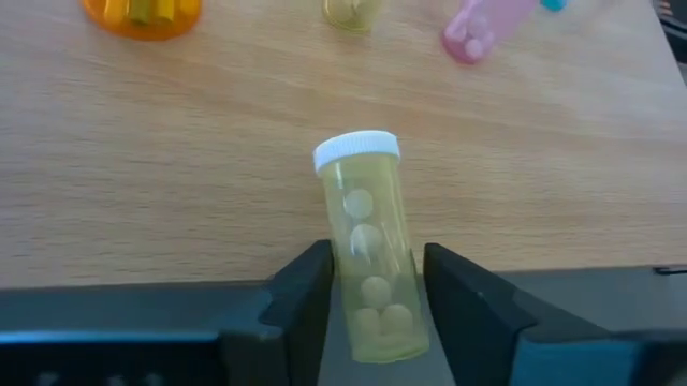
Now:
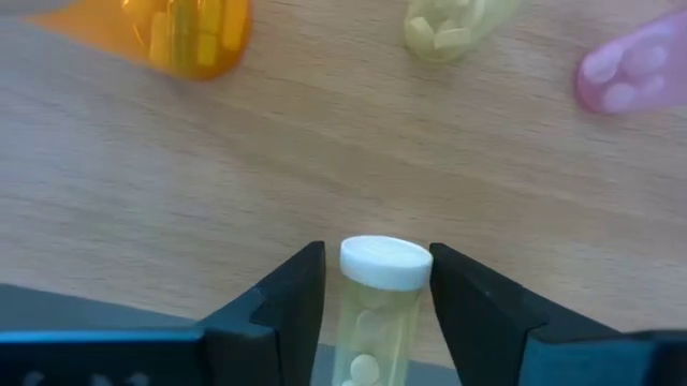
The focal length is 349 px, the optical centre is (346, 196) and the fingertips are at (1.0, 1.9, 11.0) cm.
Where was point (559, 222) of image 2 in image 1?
[477, 132]
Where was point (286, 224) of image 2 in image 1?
[261, 158]
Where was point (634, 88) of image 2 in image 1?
[480, 41]
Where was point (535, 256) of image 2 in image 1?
[469, 161]
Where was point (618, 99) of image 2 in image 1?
[475, 49]
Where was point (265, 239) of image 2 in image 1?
[244, 175]
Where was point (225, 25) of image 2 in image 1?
out of view
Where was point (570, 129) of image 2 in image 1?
[455, 72]
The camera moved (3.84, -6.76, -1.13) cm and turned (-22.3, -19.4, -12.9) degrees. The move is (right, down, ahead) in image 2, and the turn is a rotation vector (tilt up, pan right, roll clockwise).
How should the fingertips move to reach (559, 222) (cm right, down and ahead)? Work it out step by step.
Match in image 1: (477, 132)
Lens distortion: small
Corrected for the turn = (477, 132) rotated by (22.3, 19.4, 12.9) degrees = (718, -2)
Shift in y = -2 - 222 = -224 px
Pixels from centre = -2 - 196 = -198 px
Depth = (focal length * move down - pixels from centre * move ahead) / shift = (349 * (-6.76) - (-198) * (-1.13)) / (-224) = (-2359.24 - 223.74) / (-224) = -2582.98 / (-224) = 11.5 cm
Right of the camera = (x - centre x) * depth / focal length = (559 - 346) * 11.5 / 349 = 7.0 cm
Down from the camera = (y - centre y) * depth / focal length = (222 - 196) * 11.5 / 349 = 0.9 cm
From the fingertips = (right, down, depth) - fingertips = (7.0, 0.9, 11.5) - (1.0, 1.9, 11.0) = (6.0, -1.0, 0.5) cm
Between the fingers? no
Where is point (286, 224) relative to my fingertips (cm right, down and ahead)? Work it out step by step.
Match in image 1: (261, 158)
Lens distortion: small
Corrected for the turn = (261, 158) rotated by (22.3, 19.4, 12.9) degrees = (407, 2)
Shift in y = 2 - 224 = -222 px
Pixels from centre = 2 - 196 = -194 px
Depth = (focal length * move down - pixels from centre * move ahead) / shift = (349 * (-6.76) - (-194) * (-1.13)) / (-222) = (-2359.24 - 219.22) / (-222) = -2578.46 / (-222) = 11.6 cm
Right of the camera = (x - centre x) * depth / focal length = (286 - 346) * 11.6 / 349 = -2.0 cm
Down from the camera = (y - centre y) * depth / focal length = (224 - 196) * 11.6 / 349 = 0.9 cm
From the fingertips = (right, down, depth) - fingertips = (-2.0, 0.9, 11.6) - (1.0, 1.9, 11.0) = (-3.0, -1.0, 0.6) cm
Between the fingers? maybe
